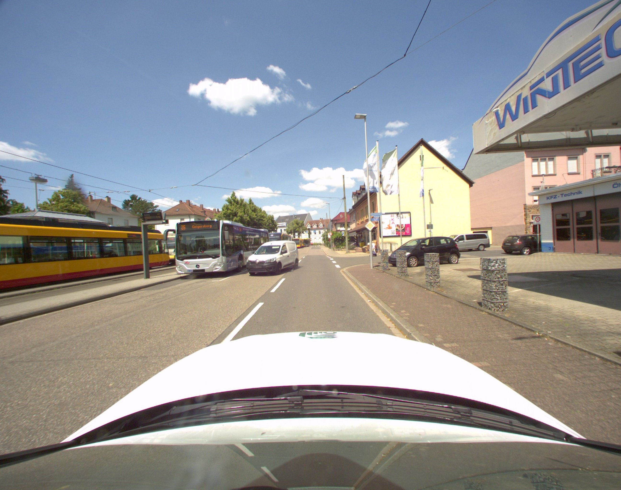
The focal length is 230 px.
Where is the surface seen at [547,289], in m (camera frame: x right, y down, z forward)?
(5.71, 1.11, 5.71)

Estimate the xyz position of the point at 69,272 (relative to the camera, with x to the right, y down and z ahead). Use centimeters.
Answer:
(-1306, 152, 1237)

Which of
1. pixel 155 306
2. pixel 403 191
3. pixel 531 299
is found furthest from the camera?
pixel 403 191

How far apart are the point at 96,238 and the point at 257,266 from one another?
13316mm

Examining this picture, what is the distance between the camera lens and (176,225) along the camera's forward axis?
11.8 m

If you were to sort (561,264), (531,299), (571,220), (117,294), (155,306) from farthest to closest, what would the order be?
(571,220), (561,264), (117,294), (155,306), (531,299)

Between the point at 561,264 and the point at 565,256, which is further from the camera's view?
the point at 565,256

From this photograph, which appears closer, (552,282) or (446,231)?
(552,282)

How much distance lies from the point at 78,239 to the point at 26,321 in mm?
13391

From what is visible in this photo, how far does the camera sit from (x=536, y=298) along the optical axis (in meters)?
4.97

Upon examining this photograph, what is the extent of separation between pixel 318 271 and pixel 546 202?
15.4 meters

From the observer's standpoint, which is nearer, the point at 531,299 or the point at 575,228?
the point at 531,299

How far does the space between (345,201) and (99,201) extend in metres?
64.8

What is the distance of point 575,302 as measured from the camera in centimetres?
458

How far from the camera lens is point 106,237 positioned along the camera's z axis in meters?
14.8

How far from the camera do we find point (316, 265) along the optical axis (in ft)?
53.8

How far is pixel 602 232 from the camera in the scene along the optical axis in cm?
1525

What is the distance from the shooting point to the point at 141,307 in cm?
612

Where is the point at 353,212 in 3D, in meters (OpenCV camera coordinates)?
(7.46, -5.87, 44.38)

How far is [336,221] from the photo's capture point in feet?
239

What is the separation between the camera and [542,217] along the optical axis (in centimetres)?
1559

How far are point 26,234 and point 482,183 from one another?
46070mm

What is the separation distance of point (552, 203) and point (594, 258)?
4.89 meters
